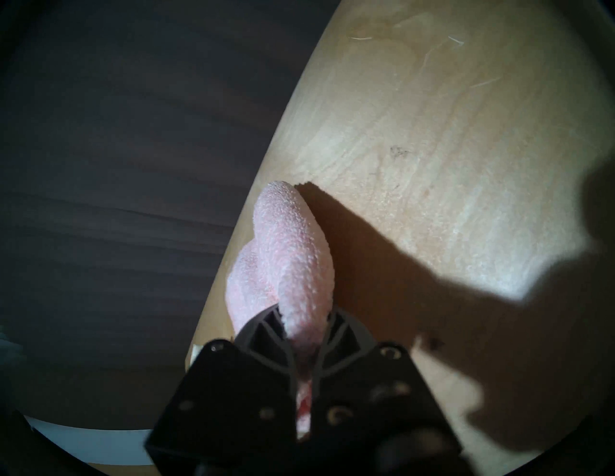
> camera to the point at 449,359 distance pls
9.9 cm.
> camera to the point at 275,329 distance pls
9.2 cm.
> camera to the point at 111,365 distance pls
153.4 cm.
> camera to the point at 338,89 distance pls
19.5 cm.
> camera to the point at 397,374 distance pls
6.3 cm.
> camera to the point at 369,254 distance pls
14.8 cm.
